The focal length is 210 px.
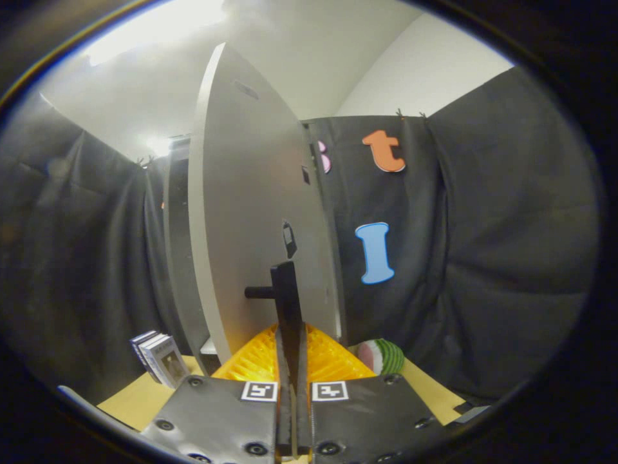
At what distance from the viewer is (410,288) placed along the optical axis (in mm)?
851

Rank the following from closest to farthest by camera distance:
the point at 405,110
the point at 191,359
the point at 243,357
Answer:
the point at 243,357 < the point at 191,359 < the point at 405,110

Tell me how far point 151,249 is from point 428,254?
4.628 feet

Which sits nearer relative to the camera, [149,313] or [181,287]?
[181,287]

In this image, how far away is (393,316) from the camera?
854 mm

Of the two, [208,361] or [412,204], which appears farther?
[412,204]

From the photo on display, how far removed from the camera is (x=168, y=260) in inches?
14.78

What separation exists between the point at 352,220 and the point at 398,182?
0.307 meters

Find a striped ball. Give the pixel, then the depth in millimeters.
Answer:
(380, 356), 558 millimeters

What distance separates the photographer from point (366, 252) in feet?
2.870

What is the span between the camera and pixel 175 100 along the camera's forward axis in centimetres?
119.5

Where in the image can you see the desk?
[137,399]

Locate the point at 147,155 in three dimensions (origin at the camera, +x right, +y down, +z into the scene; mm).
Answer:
(-1015, -578, 969)

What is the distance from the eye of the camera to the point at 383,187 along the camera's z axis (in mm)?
891

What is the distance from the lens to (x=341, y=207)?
89.0 cm

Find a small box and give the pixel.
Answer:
[160,357]

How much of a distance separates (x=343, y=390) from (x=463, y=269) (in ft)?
3.315

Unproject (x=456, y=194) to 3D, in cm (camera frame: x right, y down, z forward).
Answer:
(71.1, -21.1, 82.0)

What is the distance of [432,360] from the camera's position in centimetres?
81.0

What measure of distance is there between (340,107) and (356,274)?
1.986 metres

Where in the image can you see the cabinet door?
(246, 213)
